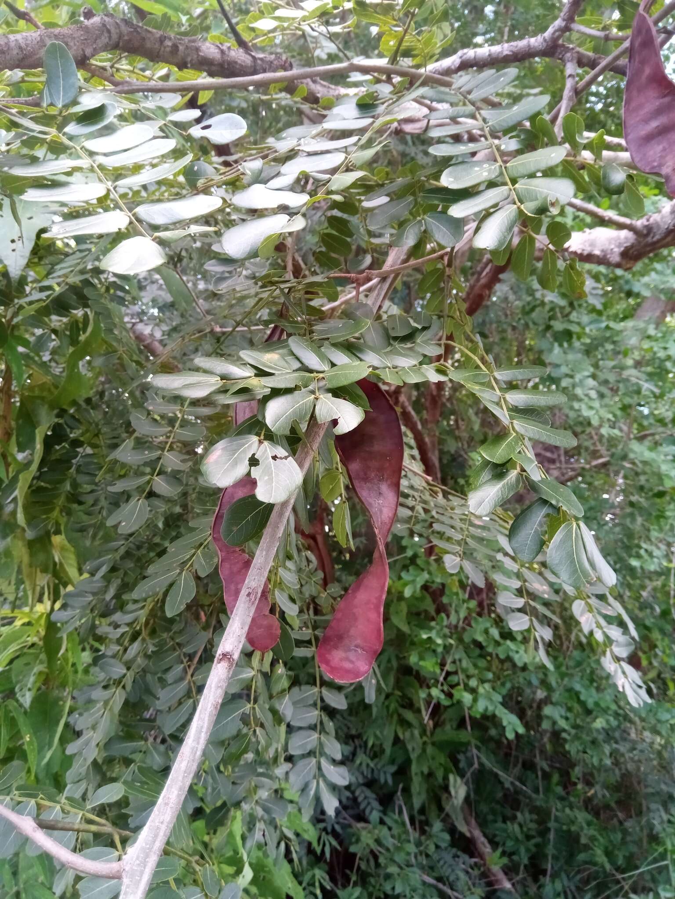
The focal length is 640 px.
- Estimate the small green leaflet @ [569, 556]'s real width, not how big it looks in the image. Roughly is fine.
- The real width of the small green leaflet @ [569, 556] is roughly 20mm.
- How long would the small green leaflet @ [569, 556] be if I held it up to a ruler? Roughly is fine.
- At its longest, the small green leaflet @ [569, 556] measures roughly 33mm.
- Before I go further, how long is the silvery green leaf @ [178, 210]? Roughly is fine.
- The longest side of the silvery green leaf @ [178, 210] is approximately 44mm.
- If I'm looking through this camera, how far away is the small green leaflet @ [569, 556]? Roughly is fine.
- From the lens, the small green leaflet @ [569, 556] is about 330mm away.
